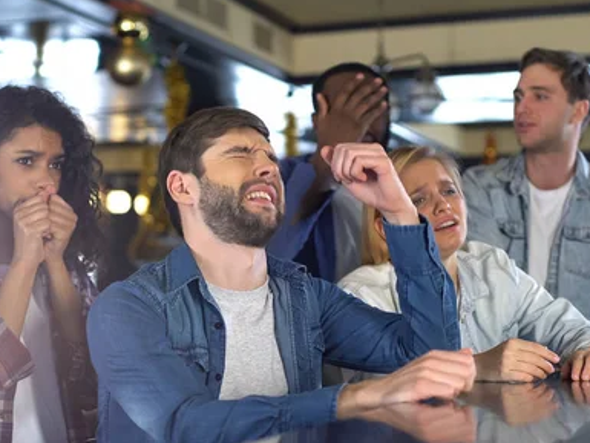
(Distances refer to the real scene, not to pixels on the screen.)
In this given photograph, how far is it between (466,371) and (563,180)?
1847 mm

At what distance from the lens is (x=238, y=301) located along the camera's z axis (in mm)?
1905

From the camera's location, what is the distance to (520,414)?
128 cm

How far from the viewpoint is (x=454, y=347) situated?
78.8 inches

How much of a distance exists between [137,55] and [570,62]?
10.8ft

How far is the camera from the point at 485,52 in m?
9.47

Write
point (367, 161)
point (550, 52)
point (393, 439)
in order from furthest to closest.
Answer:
point (550, 52), point (367, 161), point (393, 439)

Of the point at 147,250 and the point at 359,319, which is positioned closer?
the point at 359,319

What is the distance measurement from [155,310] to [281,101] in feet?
30.9

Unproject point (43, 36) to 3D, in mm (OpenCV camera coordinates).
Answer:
(-1760, -1298, 8235)

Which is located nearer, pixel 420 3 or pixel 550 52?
pixel 550 52

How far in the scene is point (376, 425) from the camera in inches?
46.0

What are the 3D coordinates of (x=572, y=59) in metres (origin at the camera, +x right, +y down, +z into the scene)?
(0.80, -0.47, 3.41)

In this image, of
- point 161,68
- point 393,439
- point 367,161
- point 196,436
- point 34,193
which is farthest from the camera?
point 161,68

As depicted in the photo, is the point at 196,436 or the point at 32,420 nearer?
the point at 196,436

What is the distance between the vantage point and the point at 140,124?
45.2ft

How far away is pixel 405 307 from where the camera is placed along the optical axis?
6.54 ft

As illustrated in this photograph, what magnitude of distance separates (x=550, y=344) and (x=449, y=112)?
10555 millimetres

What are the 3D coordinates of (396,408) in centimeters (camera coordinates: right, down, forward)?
(12, 22, 137)

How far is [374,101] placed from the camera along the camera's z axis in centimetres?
271

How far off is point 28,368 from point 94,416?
24 cm

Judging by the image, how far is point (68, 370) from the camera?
88.1 inches

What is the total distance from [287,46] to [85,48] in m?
1.95
